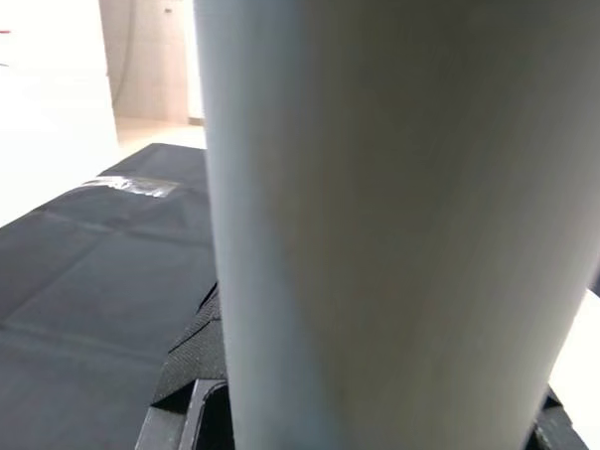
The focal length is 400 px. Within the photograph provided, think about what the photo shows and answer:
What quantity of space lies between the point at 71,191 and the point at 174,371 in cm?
60.8

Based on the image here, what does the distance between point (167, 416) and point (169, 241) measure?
45.0cm

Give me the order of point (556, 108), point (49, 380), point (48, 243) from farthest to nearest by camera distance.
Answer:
point (48, 243) → point (49, 380) → point (556, 108)

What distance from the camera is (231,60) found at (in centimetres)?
4.3

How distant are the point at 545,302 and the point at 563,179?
0.053ft

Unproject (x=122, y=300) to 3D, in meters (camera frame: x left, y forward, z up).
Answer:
(0.175, 0.396, -0.074)

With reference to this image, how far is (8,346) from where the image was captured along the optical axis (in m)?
0.333

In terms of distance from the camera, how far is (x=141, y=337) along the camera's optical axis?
1.170ft

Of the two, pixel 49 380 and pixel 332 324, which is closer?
pixel 332 324

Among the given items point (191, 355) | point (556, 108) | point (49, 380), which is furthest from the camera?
point (49, 380)

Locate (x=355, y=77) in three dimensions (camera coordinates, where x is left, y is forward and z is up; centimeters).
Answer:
(-0.5, 3.9, 1.4)

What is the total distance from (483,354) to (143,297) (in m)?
0.398

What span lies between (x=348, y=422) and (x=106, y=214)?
1.810 feet

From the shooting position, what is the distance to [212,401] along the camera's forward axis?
66 millimetres

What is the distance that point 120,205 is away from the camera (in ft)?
1.848

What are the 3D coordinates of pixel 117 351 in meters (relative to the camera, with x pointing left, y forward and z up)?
(0.155, 0.341, -0.107)

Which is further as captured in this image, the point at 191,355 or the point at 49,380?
the point at 49,380

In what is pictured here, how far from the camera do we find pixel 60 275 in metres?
0.417

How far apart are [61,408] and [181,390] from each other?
0.291 meters

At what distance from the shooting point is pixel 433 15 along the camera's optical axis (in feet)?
0.118

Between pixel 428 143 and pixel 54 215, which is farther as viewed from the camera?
pixel 54 215

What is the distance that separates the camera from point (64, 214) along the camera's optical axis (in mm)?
526

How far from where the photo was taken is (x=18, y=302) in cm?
37.8
